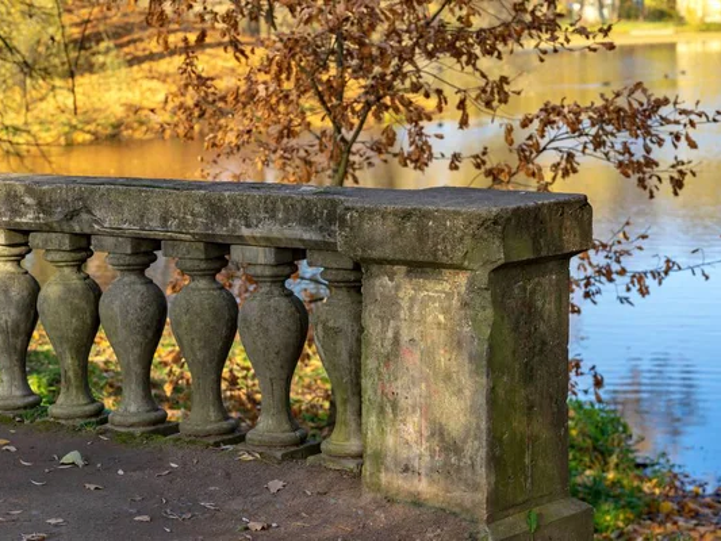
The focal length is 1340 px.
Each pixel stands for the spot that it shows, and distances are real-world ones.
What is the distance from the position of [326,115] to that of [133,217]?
4.07 meters

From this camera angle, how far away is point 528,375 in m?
3.94

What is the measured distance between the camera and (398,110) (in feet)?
26.3

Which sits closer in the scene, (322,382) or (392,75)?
(392,75)

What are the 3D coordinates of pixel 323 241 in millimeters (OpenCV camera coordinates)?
(-119, -94, 4337)

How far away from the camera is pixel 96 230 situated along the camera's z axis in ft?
16.0

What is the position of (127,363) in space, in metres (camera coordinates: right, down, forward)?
(-0.87, 0.35, 4.98)

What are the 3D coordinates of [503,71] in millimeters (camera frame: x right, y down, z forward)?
(3114, -4333, 28996)

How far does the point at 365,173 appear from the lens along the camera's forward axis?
2177 cm

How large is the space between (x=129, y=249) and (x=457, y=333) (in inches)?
60.4

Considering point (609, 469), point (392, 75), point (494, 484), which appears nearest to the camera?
point (494, 484)

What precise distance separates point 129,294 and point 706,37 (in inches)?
1811

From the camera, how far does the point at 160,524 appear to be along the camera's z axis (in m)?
4.11

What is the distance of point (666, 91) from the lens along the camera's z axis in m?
27.7

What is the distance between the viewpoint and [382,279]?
13.2 feet

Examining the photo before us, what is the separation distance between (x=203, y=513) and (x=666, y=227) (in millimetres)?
14342

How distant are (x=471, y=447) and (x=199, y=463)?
1215 mm

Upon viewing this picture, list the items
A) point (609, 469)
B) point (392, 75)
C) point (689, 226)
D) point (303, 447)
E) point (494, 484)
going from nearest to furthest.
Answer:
point (494, 484) → point (303, 447) → point (392, 75) → point (609, 469) → point (689, 226)

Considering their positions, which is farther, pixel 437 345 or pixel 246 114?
pixel 246 114

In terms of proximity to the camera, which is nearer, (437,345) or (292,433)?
(437,345)

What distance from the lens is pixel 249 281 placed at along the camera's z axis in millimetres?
8638

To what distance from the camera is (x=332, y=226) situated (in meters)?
4.32

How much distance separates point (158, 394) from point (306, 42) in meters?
4.19
